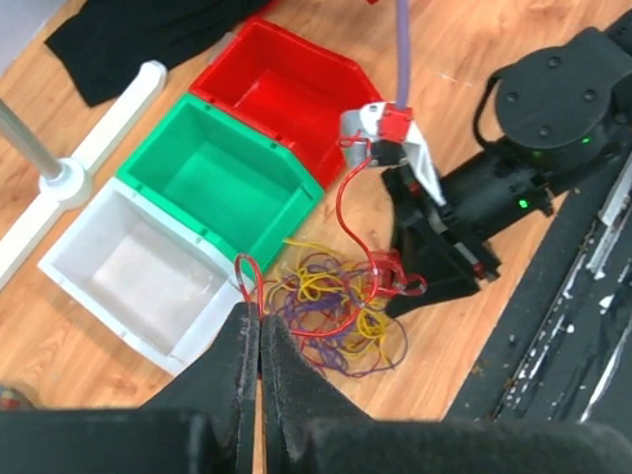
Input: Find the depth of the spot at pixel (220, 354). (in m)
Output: approx. 0.104 meters
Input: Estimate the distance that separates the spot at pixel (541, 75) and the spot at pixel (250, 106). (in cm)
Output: approx. 41.5 centimeters
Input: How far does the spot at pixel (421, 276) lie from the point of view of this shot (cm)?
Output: approx. 43.4 centimeters
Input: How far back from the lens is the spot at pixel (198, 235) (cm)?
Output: approx. 52.8 centimeters
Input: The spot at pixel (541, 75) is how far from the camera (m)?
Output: approx. 0.315 meters
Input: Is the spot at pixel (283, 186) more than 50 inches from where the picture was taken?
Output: no
